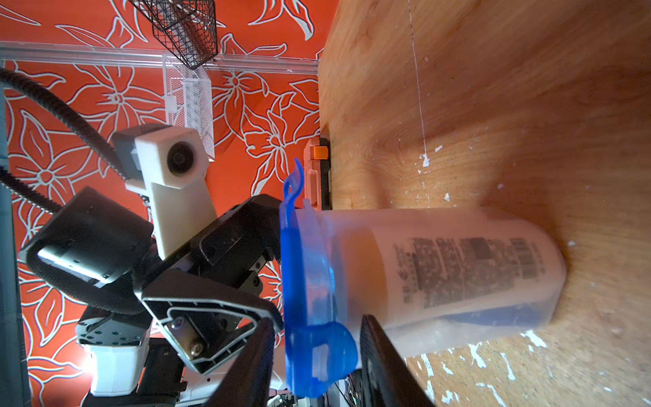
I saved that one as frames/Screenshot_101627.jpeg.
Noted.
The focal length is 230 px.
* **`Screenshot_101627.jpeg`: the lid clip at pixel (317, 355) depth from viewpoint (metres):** 0.089
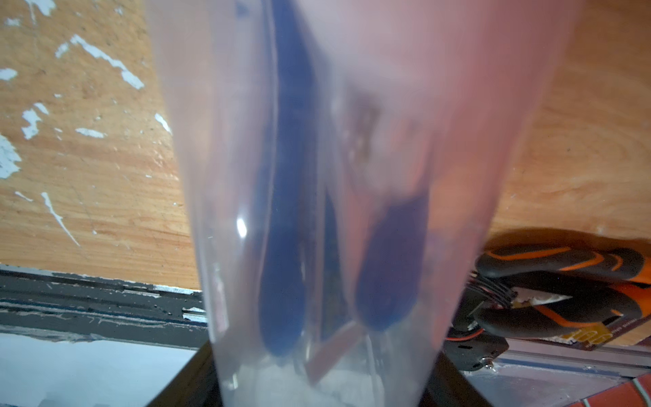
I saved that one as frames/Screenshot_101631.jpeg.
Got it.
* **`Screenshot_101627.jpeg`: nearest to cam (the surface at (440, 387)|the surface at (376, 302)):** surface at (376, 302)
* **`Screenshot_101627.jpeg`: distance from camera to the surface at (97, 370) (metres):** 0.305
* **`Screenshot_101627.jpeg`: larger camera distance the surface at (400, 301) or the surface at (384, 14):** surface at (384, 14)
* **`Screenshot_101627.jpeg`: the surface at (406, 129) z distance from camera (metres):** 0.264
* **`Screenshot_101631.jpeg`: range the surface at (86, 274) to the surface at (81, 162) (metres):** 0.125
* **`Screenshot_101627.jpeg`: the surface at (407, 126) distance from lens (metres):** 0.261
